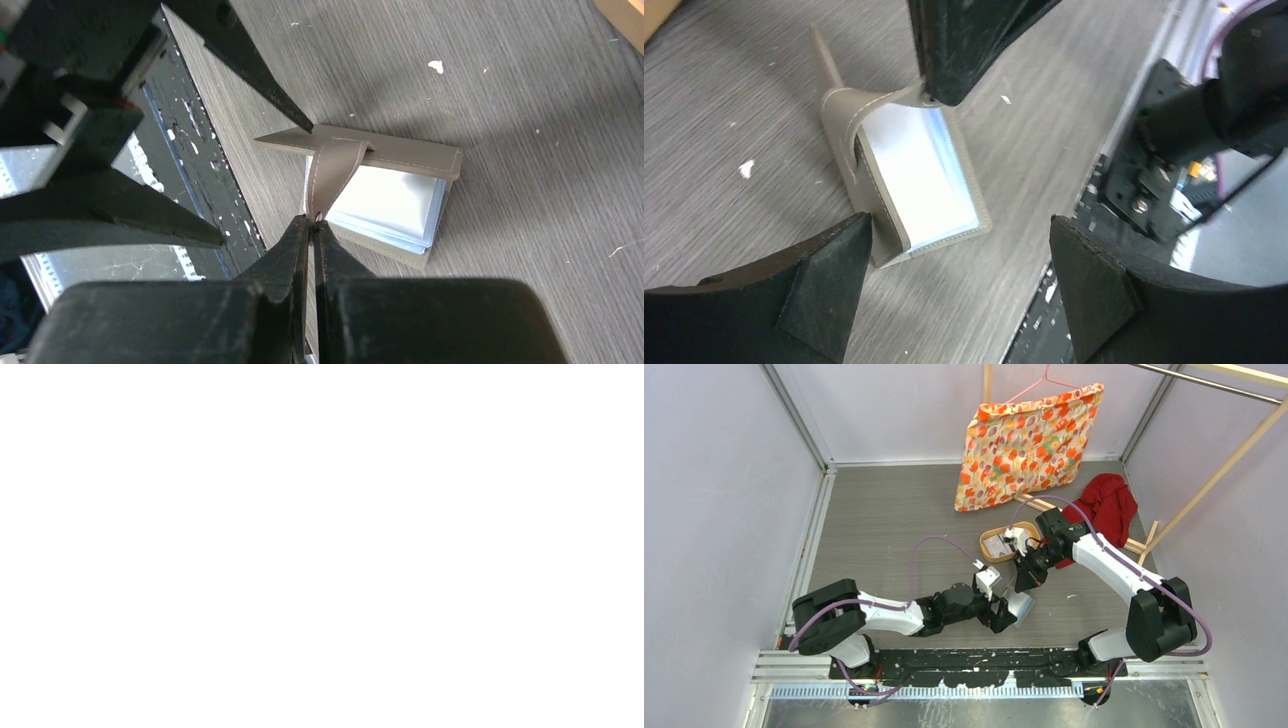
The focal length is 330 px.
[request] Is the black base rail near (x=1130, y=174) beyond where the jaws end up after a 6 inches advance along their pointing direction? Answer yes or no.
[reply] no
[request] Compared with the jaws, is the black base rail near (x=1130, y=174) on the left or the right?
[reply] right
